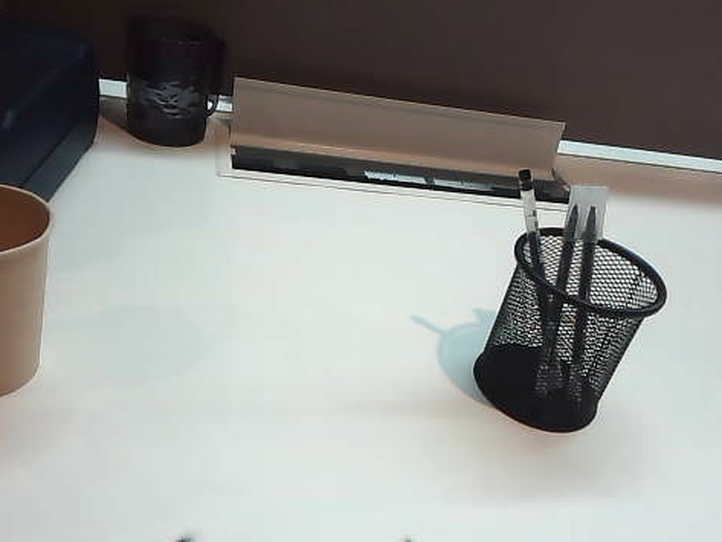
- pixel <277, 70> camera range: 72.4 cm.
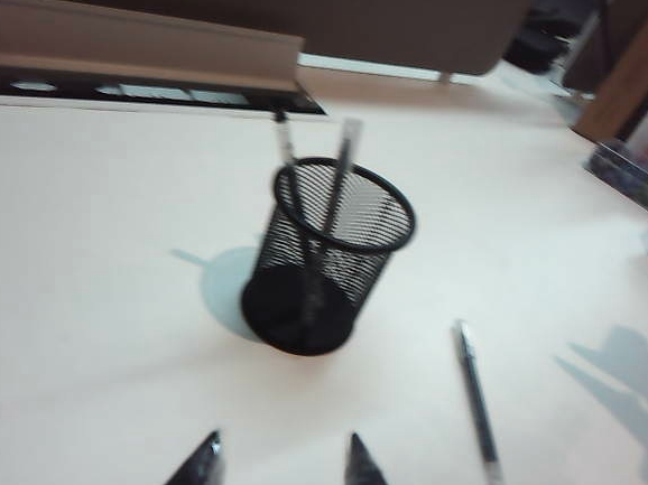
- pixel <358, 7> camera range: 68.9 cm.
